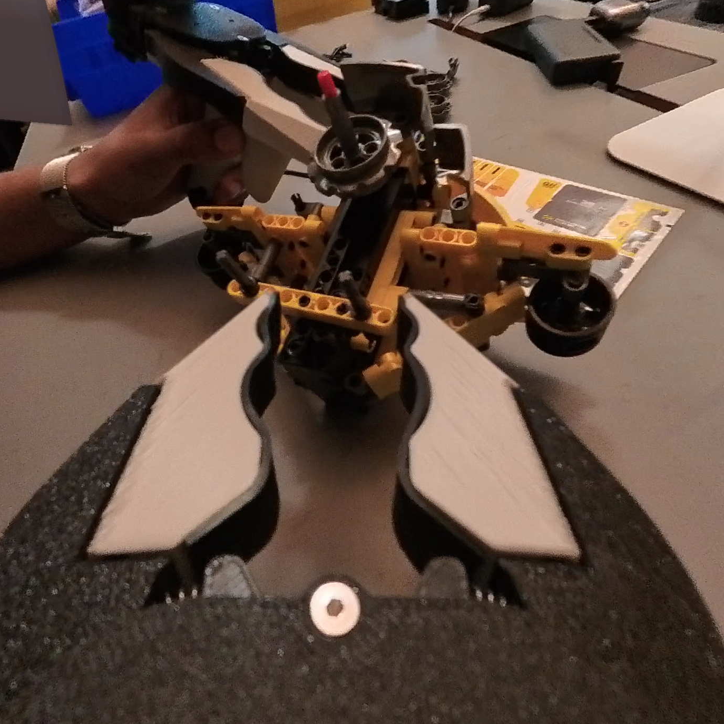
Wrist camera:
Would the spot at pixel <215, 507> be more than 15 centimetres from the camera in this shot? Answer yes or no.
=> no
From this vantage point, how far off is the spot at pixel <571, 664>?
=> 5 centimetres.
What is the direct line distance between the spot at pixel <552, 253> and the spot at pixel <713, 204>?
=> Close to 21 centimetres.
Please verify whether the lens is less than 8 centimetres from the spot at pixel <486, 723>. Answer yes or no.
=> yes
Please verify whether the lens is less than 10 centimetres from the spot at pixel <390, 467>. Answer yes or no.
=> no
depth check: the spot at pixel <713, 204> beyond the spot at pixel <673, 391>? Answer yes or no.
=> yes
Quick one: depth of the spot at pixel <552, 253>?
=> That's 15 centimetres.
